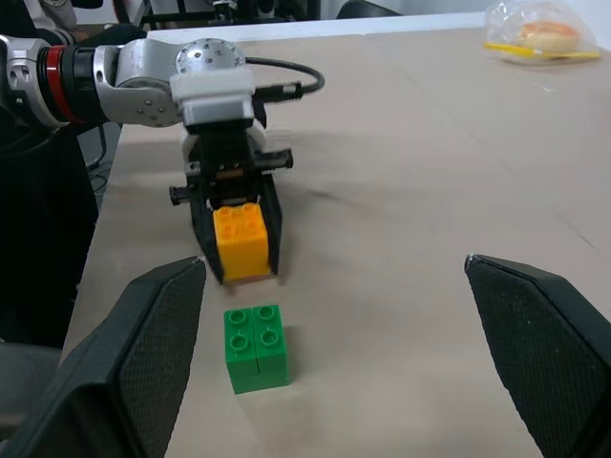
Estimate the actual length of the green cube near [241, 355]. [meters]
It comes to about 0.032 meters.

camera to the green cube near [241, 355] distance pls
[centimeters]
Roughly 17.8 centimeters from the viewpoint.

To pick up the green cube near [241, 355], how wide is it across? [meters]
My estimate is 0.014 meters.

